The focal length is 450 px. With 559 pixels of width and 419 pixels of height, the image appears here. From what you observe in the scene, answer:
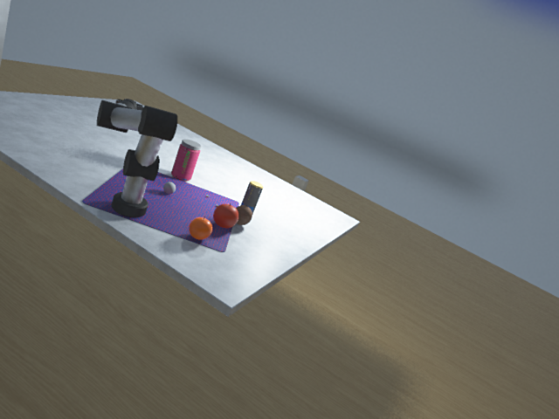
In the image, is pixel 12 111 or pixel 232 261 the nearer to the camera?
pixel 232 261

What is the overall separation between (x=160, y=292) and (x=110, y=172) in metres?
1.079

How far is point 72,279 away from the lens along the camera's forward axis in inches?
87.65

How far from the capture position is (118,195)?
127.0 centimetres

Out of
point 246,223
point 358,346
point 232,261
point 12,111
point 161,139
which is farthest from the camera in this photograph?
point 358,346

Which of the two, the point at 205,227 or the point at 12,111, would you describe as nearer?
the point at 205,227

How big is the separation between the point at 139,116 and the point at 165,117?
80 millimetres

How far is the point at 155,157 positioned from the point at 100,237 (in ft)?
5.381

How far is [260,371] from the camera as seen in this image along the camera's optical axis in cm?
214.0

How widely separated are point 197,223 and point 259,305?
148.7 centimetres

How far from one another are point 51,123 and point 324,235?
1.108 m

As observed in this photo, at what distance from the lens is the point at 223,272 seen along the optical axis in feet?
3.865

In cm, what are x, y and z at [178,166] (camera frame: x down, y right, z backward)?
(-15.7, -36.6, -162.5)

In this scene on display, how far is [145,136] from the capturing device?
3.787ft

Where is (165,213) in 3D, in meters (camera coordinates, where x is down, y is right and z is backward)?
(0.012, -0.345, -1.358)

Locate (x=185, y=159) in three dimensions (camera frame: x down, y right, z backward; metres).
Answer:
(-0.181, -0.338, -1.612)

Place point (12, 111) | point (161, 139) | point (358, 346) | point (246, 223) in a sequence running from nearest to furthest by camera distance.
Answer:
point (161, 139), point (246, 223), point (12, 111), point (358, 346)

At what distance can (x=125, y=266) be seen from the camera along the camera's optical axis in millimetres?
2491

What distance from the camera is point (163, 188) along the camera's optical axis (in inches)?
58.28

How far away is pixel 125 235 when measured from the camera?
1.163 m

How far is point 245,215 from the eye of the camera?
57.08 inches

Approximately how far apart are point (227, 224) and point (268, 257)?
0.536 feet
